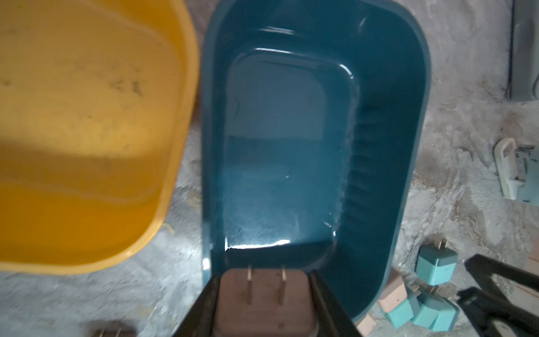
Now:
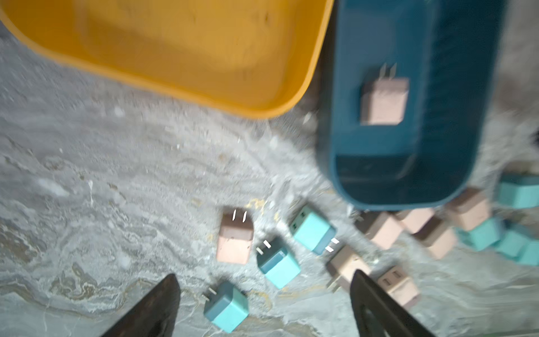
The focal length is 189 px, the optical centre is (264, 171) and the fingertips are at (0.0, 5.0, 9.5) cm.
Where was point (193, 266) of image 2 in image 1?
out of view
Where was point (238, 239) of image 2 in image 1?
out of view
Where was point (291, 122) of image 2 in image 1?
[184, 214]
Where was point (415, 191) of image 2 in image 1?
[334, 289]
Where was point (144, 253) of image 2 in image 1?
out of view
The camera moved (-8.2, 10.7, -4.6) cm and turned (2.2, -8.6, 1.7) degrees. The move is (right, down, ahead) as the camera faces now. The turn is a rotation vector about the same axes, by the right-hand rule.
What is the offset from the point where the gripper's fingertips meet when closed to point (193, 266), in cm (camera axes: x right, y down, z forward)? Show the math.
In image 1: out of view, so can't triangulate
Depth by eye ~ 25.6 cm
Right of the camera ~ -9.7 cm
Down from the camera ~ 12.0 cm
From the fingertips = (right, down, depth) - fingertips = (-9.7, 12.0, 25.6) - (0.0, 5.0, 9.5) = (-9.7, 7.0, 16.1) cm
Would closing now pinch that exact spot? no
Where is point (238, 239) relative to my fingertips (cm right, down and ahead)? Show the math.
In image 1: out of view, so can't triangulate
Depth by eye ~ 23.1 cm
Right of the camera ~ -3.3 cm
Down from the camera ~ 7.7 cm
From the fingertips = (right, down, depth) - fingertips = (-3.3, 7.7, 23.1) - (0.0, 5.0, 9.5) = (-3.3, 2.7, 13.6) cm
Would closing now pinch that exact spot? no
